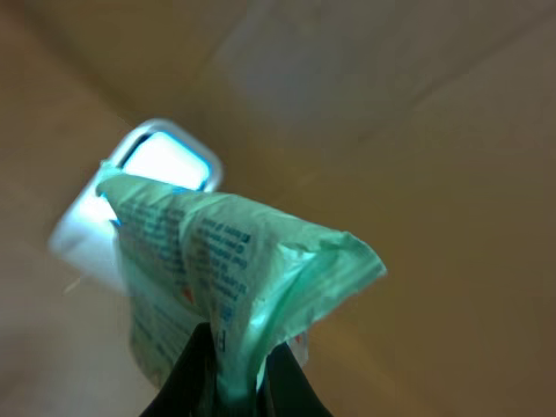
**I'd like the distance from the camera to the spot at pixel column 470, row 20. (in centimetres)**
25.7 centimetres

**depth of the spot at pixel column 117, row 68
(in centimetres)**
41.0 centimetres

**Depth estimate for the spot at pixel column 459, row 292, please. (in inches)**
16.1 inches

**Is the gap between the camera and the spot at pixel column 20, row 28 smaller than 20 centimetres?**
no

